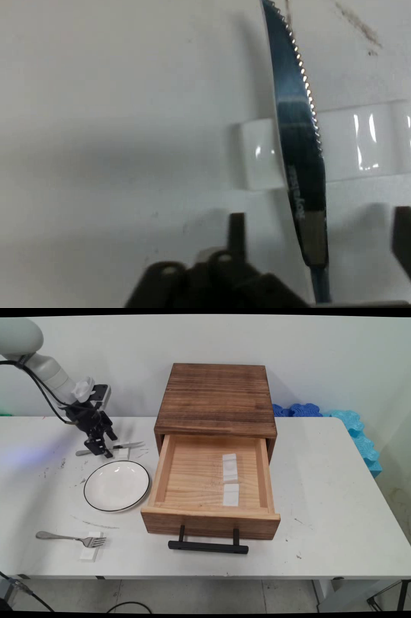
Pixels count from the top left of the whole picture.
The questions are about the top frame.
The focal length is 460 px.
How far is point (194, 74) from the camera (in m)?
0.217
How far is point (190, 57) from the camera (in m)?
0.217
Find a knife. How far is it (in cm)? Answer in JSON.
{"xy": [299, 140], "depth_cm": 19.3}
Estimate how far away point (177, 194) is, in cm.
22.0
